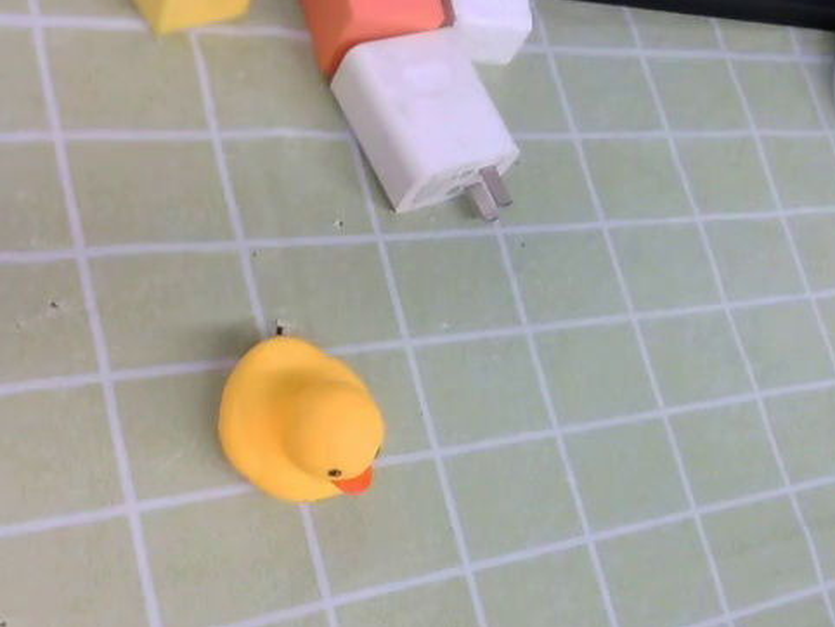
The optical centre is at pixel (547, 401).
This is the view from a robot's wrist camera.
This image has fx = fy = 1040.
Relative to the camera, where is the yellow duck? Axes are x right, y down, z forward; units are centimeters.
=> (-6.9, 0.7, 29.3)
